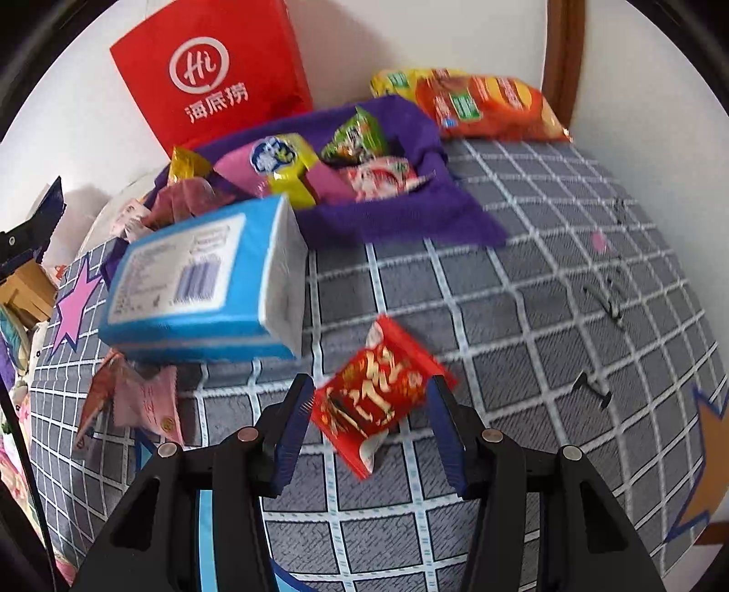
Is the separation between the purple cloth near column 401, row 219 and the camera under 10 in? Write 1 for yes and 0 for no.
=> 1
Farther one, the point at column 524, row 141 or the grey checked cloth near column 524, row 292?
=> The point at column 524, row 141
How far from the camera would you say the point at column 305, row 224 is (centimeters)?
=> 18.1 cm
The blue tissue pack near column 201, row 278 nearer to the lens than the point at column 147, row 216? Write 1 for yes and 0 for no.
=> 1
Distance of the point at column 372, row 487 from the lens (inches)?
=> 4.8 in
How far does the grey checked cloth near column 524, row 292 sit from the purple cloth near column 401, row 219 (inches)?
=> 3.7 in
